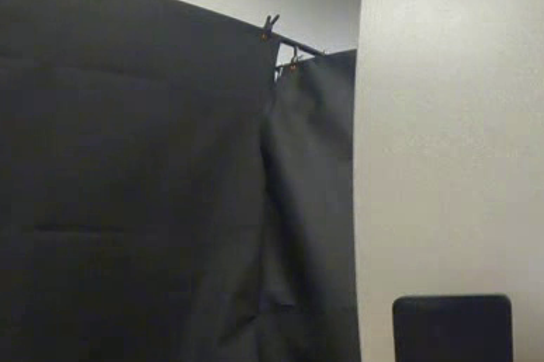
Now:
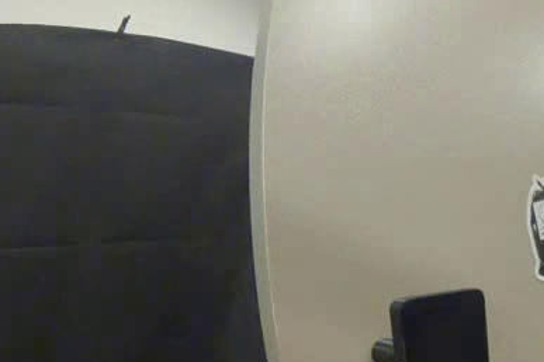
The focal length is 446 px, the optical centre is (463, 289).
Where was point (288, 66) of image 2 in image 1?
moved
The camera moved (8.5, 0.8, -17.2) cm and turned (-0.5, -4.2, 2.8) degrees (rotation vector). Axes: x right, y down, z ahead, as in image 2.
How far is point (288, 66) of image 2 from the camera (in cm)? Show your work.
In image 1: it moved, so can't triangulate
Depth ≈ 11.6 cm
